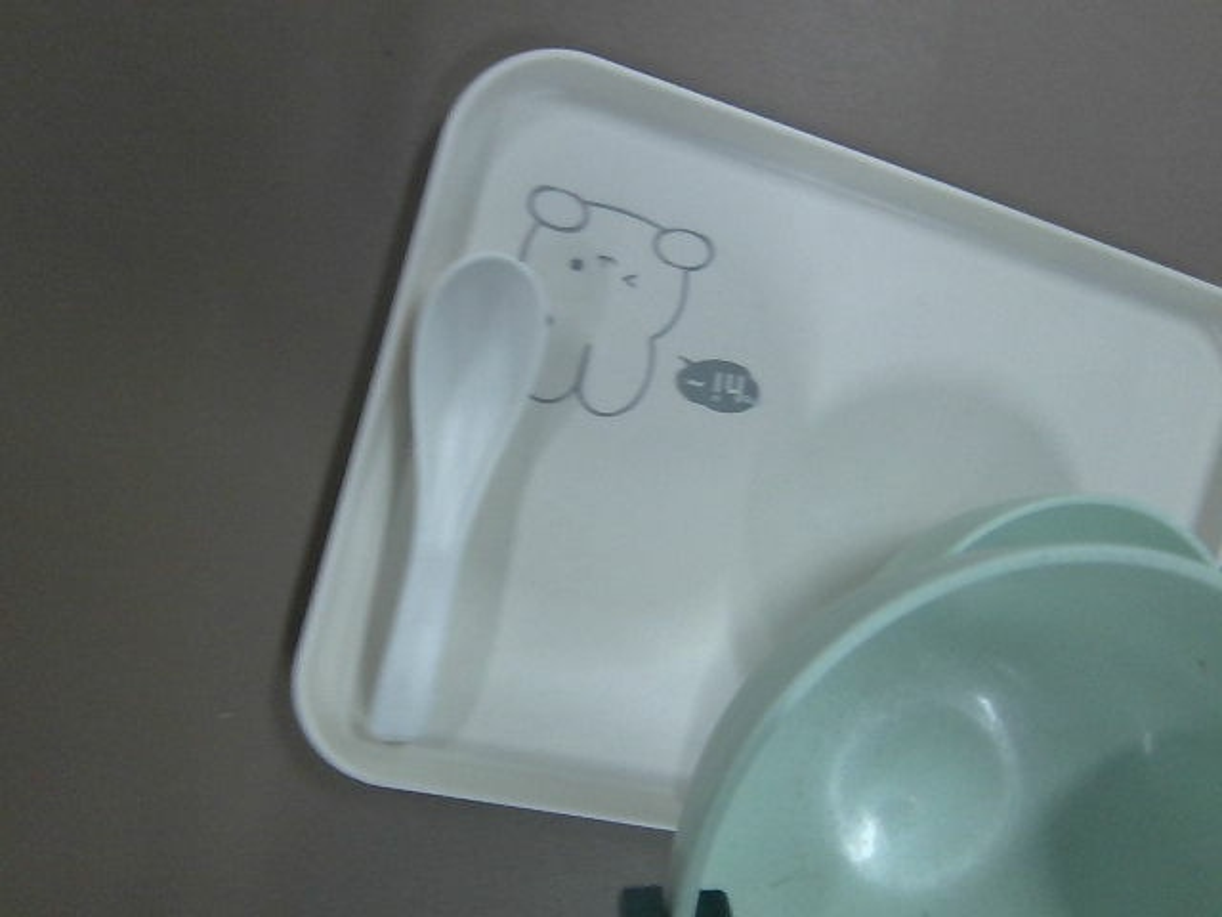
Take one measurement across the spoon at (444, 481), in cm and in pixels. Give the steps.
True size ~ 14.4 cm
Opposite edges: (380, 737), (501, 255)
Size in pixels = sqrt((501 - 380)**2 + (737 - 255)**2) = 497 px
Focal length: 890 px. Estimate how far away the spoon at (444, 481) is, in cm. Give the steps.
Depth = focal length * true size / size in pixels = 890 * 14.4 / 497 = 25.8 cm
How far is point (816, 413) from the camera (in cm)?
29.0
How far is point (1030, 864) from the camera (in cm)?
19.9
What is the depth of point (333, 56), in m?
0.245
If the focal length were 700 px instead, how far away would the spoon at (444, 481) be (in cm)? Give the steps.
Depth = focal length * true size / size in pixels = 700 * 14.4 / 497 = 20.3 cm
